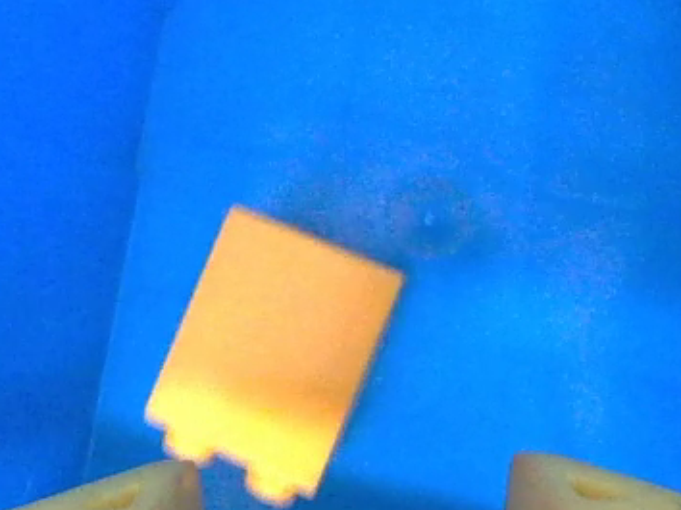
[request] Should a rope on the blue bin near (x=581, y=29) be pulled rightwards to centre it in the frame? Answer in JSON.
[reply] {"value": "no"}
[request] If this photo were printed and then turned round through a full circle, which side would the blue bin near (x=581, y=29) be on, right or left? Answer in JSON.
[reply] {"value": "right"}
